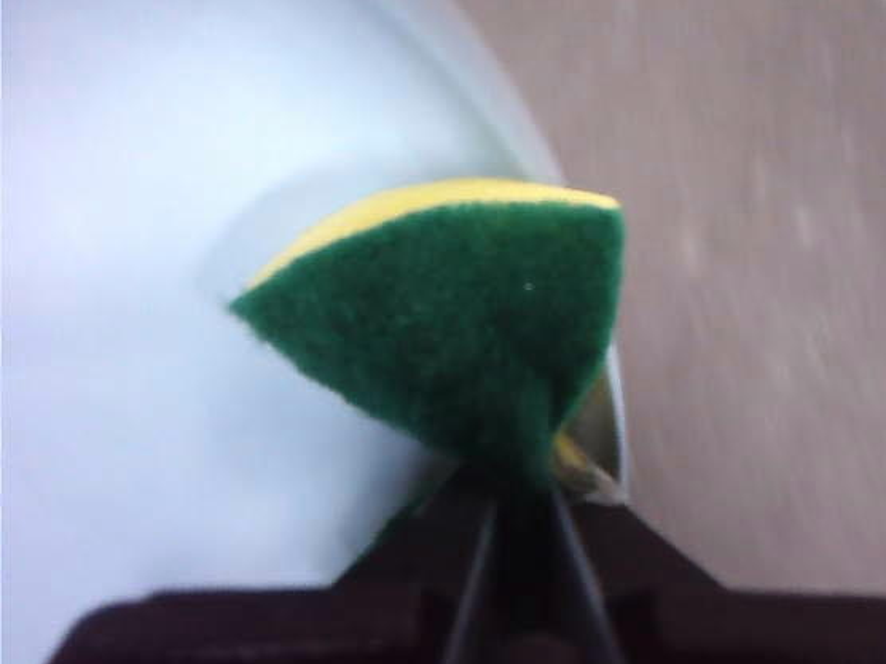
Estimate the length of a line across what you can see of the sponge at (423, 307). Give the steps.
Physical span ≈ 4.4 cm
Endpoints: (397, 429), (451, 180)
Span in the image = sqrt((451 - 397)^2 + (429 - 180)^2) = 255 px
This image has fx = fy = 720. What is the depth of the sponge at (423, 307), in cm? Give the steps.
Distance = focal length * physical span / span in the image = 720 * 4.4 / 255 = 12.4 cm
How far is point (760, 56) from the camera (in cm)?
50.3
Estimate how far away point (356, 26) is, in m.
0.209
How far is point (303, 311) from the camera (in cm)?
11.8
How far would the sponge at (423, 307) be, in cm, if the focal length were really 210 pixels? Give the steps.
Distance = focal length * physical span / span in the image = 210 * 4.4 / 255 = 3.6 cm
